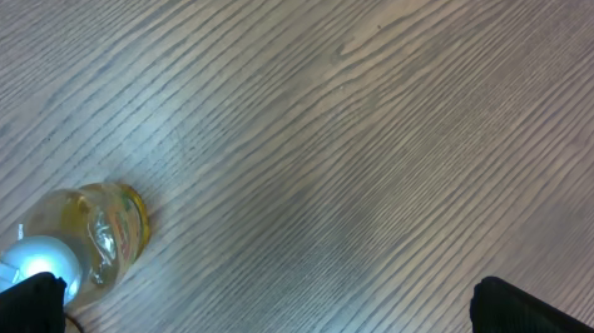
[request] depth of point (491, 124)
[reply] 38.7 centimeters
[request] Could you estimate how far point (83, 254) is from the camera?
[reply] 17.0 centimeters
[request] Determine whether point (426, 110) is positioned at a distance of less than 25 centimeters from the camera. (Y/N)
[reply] N
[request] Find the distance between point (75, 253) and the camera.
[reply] 16.2 centimeters
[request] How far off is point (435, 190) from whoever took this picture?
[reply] 37.3 centimeters
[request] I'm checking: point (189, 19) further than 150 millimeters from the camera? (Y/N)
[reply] Y
